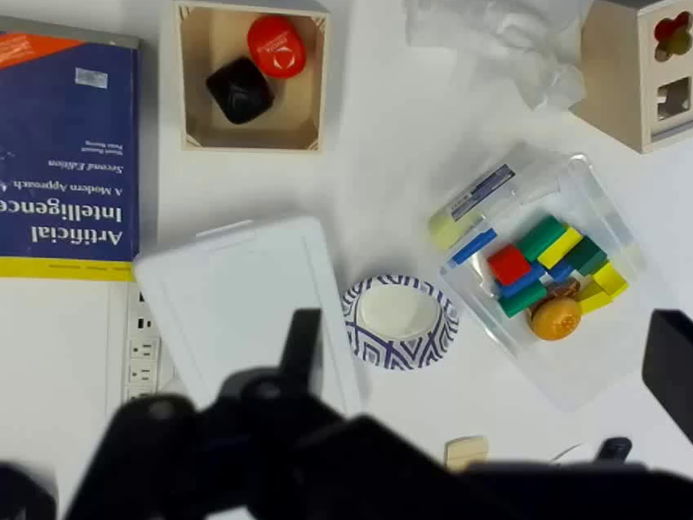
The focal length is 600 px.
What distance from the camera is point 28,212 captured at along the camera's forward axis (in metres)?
0.594

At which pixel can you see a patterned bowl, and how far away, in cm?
(406, 352), 78.7 cm

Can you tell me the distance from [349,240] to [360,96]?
17.5 centimetres

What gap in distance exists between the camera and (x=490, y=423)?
94.9cm

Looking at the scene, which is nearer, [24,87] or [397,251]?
[24,87]

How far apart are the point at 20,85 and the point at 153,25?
0.128 m

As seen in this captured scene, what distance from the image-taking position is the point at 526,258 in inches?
29.80

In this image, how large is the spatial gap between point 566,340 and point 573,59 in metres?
0.440

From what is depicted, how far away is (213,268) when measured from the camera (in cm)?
66.1

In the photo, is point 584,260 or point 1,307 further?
point 584,260

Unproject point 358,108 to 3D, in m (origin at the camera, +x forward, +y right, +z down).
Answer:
(0.647, 0.014, -0.164)

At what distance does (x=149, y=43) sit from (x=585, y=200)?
0.541 metres

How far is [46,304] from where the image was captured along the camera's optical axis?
697 mm

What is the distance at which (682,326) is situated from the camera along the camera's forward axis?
0.143 m

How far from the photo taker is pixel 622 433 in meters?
1.031

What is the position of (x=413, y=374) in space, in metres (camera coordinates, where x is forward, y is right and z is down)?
(0.862, 0.097, 0.166)

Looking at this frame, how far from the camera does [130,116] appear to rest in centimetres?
56.7
